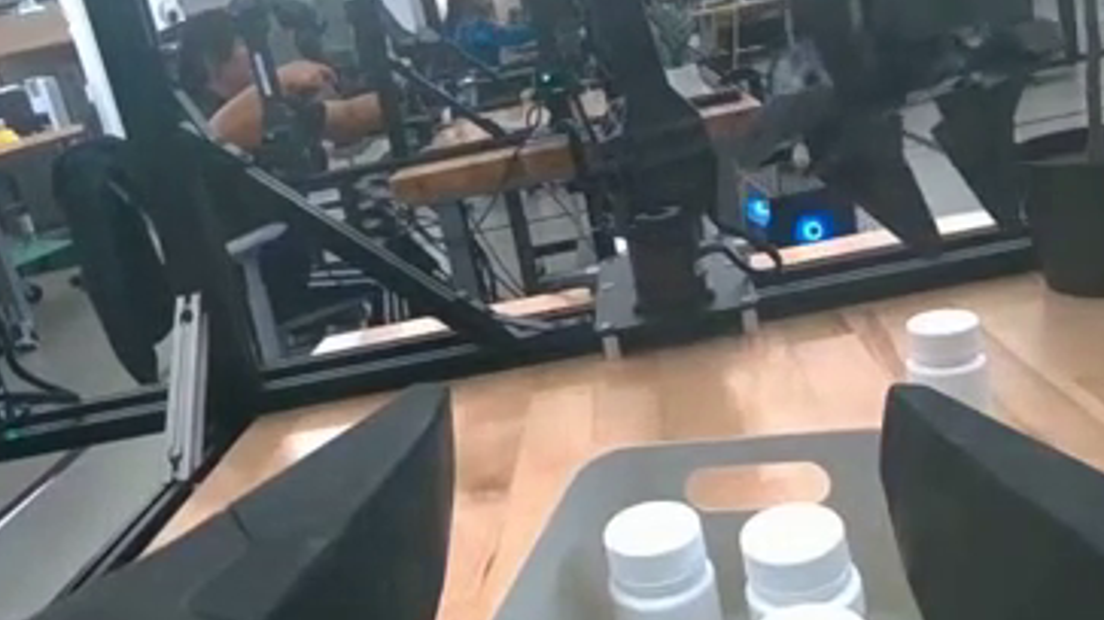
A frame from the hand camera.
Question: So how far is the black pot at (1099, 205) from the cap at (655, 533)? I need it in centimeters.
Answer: 44.6 centimeters

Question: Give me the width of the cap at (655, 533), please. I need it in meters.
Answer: 0.036 meters

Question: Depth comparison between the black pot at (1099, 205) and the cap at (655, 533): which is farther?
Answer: the black pot

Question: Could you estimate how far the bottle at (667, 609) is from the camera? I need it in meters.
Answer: 0.358 meters

